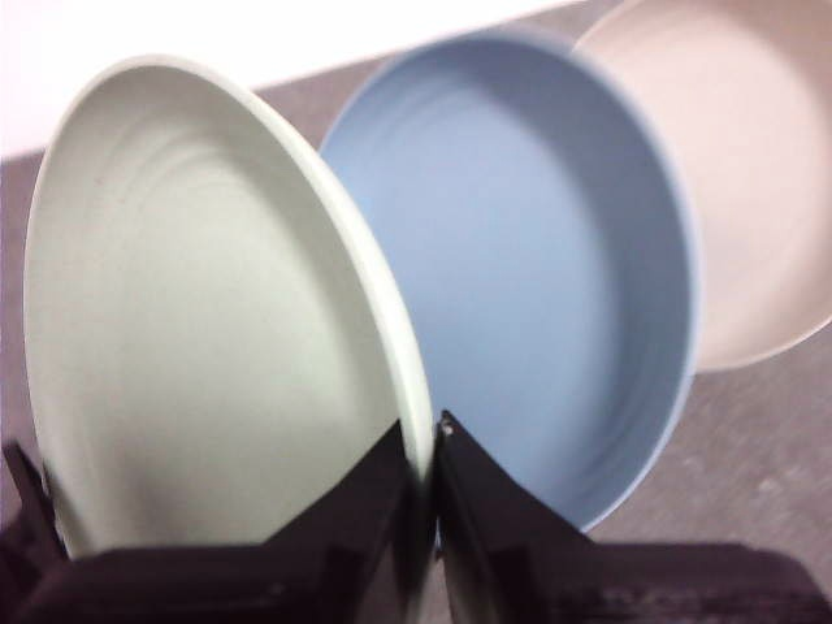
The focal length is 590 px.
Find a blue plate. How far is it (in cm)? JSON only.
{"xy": [546, 287], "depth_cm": 23.8}
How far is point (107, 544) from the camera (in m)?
0.221
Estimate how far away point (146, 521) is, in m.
0.213
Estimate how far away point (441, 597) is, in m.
0.268
